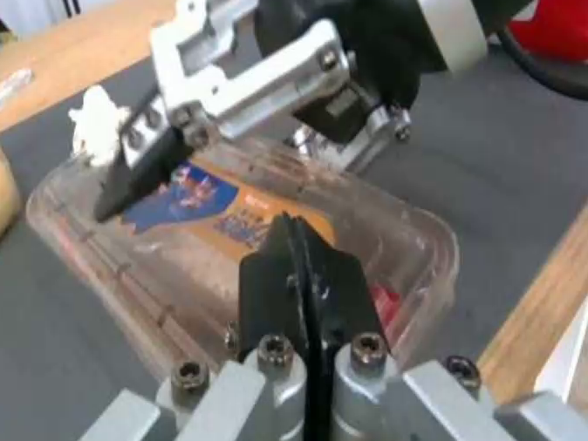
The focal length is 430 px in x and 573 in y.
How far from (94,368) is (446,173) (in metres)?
0.206

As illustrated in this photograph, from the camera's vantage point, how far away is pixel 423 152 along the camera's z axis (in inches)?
10.73

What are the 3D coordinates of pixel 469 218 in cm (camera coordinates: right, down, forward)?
(9.1, -0.1, 23.0)

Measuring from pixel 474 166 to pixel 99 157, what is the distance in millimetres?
242

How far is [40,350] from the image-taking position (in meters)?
0.193

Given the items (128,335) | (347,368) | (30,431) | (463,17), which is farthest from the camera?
(128,335)

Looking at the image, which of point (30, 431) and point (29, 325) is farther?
point (29, 325)

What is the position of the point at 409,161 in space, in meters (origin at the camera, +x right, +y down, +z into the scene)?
(0.070, -0.027, 0.268)

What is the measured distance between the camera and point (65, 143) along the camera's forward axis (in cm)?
33.4

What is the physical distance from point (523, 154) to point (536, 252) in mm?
68

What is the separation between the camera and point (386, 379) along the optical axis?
3.39 inches

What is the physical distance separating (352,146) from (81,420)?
14.9 centimetres

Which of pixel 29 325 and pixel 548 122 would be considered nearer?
pixel 29 325

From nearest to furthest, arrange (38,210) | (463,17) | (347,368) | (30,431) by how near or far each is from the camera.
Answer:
(347,368) → (463,17) → (30,431) → (38,210)

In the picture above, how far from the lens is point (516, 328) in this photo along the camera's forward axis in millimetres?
184

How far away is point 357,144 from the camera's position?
19.7 cm

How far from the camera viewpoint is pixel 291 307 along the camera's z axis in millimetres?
103

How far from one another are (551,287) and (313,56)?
0.138 metres

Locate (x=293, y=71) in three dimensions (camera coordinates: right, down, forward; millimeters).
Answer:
(-1, -35, 136)

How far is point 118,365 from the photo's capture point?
0.185 m

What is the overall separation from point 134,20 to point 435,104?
411 mm

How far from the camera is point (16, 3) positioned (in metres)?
2.475
